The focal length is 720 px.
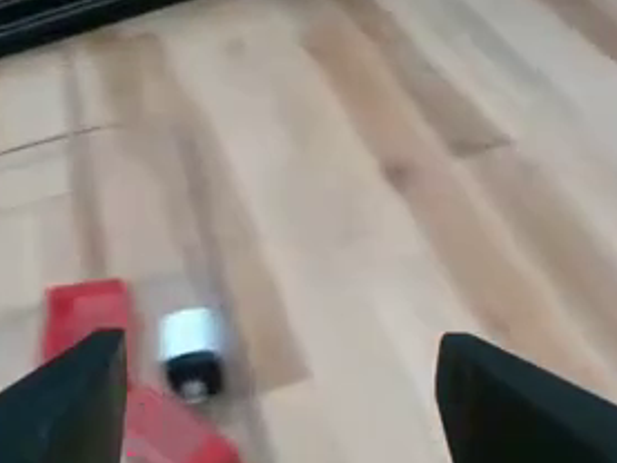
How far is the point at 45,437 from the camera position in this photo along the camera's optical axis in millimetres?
68

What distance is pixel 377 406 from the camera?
1.150ft

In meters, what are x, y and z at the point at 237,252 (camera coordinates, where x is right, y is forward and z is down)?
(-0.043, 0.428, 0.013)

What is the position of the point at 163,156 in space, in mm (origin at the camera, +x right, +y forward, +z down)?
(-102, 496, -52)

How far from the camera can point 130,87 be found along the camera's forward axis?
21.96 inches

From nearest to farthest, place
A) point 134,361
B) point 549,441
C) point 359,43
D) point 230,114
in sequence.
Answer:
point 549,441 → point 134,361 → point 230,114 → point 359,43

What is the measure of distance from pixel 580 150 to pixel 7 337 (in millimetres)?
357

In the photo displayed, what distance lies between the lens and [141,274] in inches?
16.67

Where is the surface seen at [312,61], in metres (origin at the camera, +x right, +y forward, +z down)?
(0.002, 0.551, -0.128)

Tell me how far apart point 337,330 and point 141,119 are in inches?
9.53

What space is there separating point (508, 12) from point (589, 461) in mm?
538

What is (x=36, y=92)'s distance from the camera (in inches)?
22.45

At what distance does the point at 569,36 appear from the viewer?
53.3 centimetres

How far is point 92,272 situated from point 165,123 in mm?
142

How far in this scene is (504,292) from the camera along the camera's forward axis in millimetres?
389

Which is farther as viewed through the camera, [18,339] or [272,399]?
[18,339]

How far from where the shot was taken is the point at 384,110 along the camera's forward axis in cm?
50.2

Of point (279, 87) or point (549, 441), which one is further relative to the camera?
point (279, 87)

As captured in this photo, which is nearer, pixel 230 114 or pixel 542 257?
pixel 542 257

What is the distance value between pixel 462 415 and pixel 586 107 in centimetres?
42.2

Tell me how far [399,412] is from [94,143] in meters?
0.300

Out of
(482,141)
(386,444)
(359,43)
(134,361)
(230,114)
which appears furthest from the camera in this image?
(359,43)

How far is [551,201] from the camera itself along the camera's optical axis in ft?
1.409
